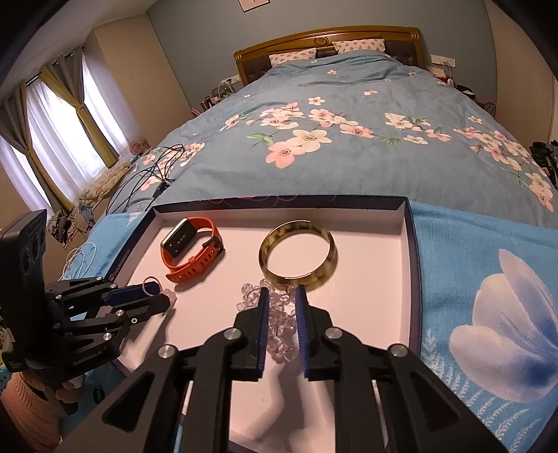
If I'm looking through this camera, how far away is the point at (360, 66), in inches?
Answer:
41.1 in.
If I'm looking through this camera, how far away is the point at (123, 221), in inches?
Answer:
13.2 in.
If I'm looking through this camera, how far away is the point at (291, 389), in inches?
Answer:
4.3 in.
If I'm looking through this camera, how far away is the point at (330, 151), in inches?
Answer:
15.0 in.
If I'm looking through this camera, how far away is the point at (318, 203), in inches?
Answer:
6.8 in.
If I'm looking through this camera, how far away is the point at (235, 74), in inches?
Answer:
71.2 in.
